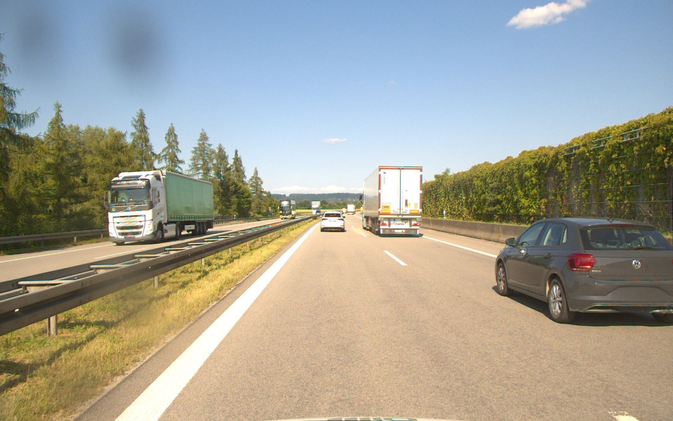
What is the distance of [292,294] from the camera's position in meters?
10.3

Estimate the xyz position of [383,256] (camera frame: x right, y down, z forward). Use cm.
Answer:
(142, 158, 1910)

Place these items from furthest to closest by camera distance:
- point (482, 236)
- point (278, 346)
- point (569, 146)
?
point (482, 236), point (569, 146), point (278, 346)

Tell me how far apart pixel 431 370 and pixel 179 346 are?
2.82 m

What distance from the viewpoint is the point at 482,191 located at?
38.2 meters

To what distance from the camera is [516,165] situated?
3079 cm

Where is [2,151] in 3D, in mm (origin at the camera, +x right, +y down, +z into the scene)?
(-19017, -2943, 31673)

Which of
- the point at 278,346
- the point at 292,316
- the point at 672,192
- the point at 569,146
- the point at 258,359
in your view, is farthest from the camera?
the point at 569,146

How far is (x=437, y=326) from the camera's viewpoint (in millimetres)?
7543

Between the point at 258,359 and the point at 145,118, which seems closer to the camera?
the point at 258,359

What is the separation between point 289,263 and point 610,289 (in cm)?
1072

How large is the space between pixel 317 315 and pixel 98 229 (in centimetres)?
3973

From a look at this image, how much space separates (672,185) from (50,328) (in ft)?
58.6

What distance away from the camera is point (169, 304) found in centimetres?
857

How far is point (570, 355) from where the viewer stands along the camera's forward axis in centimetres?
605

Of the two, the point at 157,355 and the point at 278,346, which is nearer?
the point at 157,355

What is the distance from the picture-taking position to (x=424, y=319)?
811 centimetres

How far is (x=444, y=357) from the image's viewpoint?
596cm

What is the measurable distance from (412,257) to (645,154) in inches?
333

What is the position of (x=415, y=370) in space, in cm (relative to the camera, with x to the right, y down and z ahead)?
(71, 150, 546)

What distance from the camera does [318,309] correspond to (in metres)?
8.75

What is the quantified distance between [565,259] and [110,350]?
5881 mm

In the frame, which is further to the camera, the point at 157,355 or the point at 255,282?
the point at 255,282
